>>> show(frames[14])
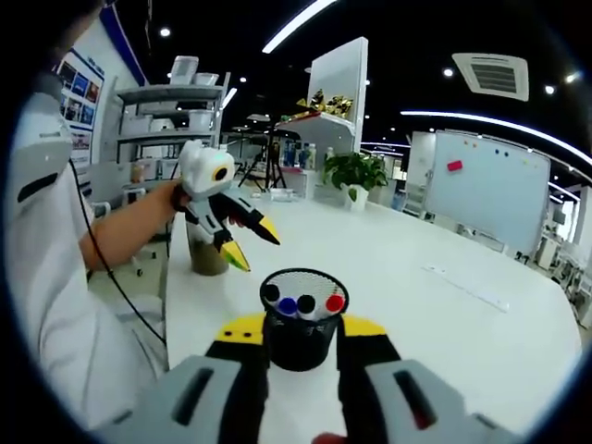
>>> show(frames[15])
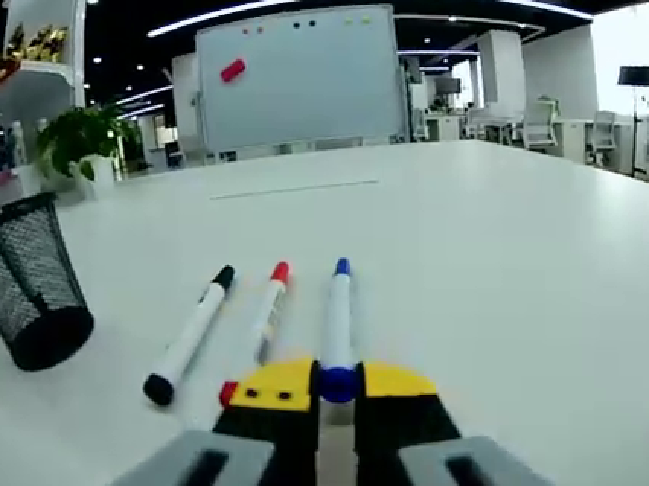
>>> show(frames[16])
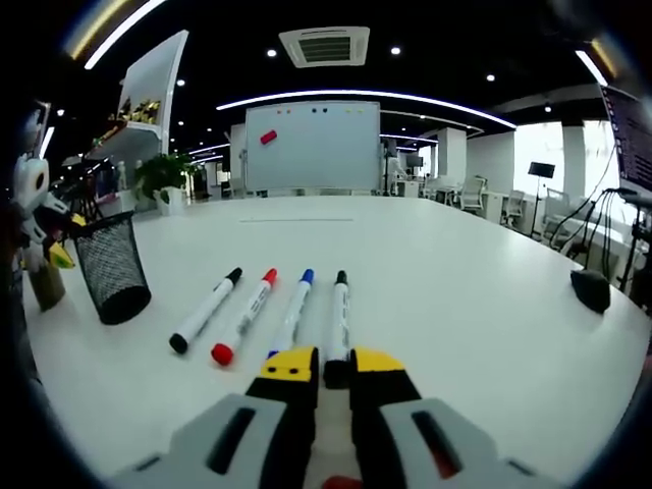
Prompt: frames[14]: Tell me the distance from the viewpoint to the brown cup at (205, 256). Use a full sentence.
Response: Relative to the camera, the brown cup at (205, 256) sits at a depth of 318 mm.

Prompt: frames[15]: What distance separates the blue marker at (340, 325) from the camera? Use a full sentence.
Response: Relative to the camera, the blue marker at (340, 325) sits at a depth of 146 mm.

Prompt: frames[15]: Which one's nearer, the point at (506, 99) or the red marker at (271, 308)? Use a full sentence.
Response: The nearer to the camera, of the point at (506, 99) and the red marker at (271, 308), is the red marker at (271, 308).

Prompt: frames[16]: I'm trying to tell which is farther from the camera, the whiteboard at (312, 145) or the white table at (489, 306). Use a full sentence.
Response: Of the whiteboard at (312, 145) and the white table at (489, 306), the one sitting further away is the whiteboard.

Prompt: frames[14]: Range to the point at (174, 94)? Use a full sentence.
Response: The estimated depth of the point at (174, 94) from the camera is 1512 mm.

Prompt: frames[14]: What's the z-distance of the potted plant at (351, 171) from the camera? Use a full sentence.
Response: The distance from the camera to the potted plant at (351, 171) comes out to 933 mm.

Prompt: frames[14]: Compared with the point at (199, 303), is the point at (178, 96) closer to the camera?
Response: no

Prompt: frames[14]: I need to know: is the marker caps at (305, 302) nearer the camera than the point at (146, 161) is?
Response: yes

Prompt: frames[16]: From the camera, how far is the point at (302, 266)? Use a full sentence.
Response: Measured from the camera, the point at (302, 266) is 267 mm away.

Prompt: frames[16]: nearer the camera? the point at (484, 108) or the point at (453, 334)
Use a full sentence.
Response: The point at (484, 108) and the point at (453, 334) differ in depth, and the closer of them is the point at (453, 334).

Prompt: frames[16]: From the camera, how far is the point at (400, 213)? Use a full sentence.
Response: The camera sees the point at (400, 213) at a depth of 614 mm.

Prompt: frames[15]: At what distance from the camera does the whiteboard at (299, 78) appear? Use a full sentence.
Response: The whiteboard at (299, 78) lies at roughly 1227 mm from the camera.

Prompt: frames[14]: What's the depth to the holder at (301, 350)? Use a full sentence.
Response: The holder at (301, 350) lies at roughly 156 mm from the camera.

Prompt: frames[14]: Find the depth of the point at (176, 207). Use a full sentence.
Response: As far as I can tell, the point at (176, 207) is 288 mm from the camera.

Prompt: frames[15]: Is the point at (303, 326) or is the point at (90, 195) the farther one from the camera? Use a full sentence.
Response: Comparing how far the point at (303, 326) and the point at (90, 195) are from the camera, the farther is the point at (90, 195).

